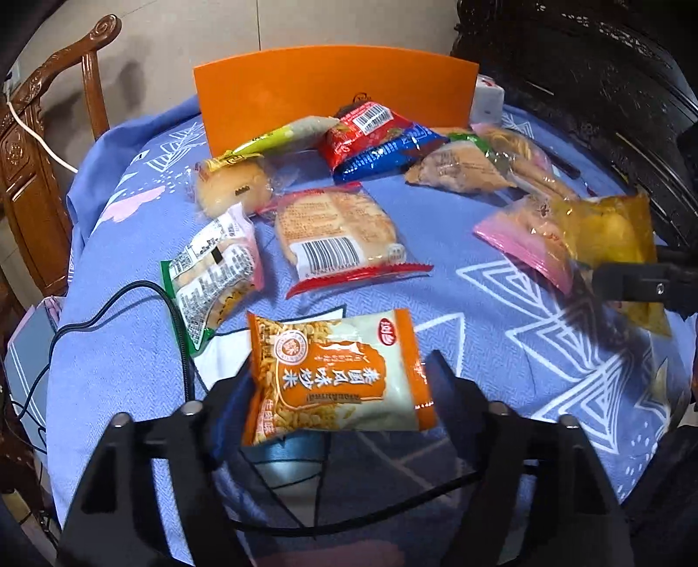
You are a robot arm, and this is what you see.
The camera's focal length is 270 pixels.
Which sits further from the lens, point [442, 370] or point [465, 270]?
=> Point [465, 270].
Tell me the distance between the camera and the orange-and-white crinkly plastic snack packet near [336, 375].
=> 9.7 cm.
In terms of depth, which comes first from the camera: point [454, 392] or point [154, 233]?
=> Point [454, 392].
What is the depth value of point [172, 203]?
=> 20.7 cm.
